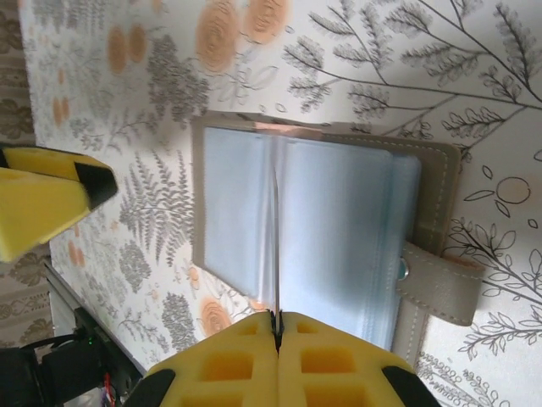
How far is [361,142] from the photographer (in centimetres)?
14.1

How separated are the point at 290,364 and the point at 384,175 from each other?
0.082m

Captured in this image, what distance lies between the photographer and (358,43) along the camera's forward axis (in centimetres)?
13.6

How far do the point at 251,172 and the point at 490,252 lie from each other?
114 mm

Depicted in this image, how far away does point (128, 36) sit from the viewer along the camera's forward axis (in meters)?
0.273

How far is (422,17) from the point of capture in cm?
11.8

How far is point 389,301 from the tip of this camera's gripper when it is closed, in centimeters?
6.1

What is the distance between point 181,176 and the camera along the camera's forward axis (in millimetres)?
246

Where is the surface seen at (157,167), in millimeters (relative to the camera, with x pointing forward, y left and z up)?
(270, 95, 29)

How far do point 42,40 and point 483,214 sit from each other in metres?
0.556

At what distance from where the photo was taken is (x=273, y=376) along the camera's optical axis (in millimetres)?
60

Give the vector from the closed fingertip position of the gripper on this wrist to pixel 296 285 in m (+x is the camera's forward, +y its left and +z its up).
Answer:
(0.072, -0.010, -0.005)

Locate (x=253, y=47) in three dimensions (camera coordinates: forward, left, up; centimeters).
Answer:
(17.7, 1.1, 8.4)

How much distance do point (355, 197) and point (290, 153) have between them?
40mm

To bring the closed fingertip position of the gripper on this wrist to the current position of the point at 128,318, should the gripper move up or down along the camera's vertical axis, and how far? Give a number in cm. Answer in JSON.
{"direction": "down", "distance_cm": 9.3}

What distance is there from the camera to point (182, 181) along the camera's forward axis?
0.246m

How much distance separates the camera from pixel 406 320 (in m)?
0.136

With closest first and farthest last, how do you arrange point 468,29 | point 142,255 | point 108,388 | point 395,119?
1. point 468,29
2. point 395,119
3. point 142,255
4. point 108,388

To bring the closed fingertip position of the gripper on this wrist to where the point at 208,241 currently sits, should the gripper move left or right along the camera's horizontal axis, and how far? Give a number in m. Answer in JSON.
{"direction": "left", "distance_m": 0.044}

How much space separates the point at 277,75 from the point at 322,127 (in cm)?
3.9

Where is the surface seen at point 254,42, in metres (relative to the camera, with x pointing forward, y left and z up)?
(0.176, 0.010, 0.086)

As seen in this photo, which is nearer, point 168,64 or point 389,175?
point 389,175

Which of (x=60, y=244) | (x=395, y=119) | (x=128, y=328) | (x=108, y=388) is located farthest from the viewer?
(x=60, y=244)

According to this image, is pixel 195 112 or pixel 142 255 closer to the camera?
pixel 195 112

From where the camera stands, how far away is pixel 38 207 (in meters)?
0.139

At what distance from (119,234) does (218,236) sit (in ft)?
0.622

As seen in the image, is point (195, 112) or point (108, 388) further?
point (108, 388)
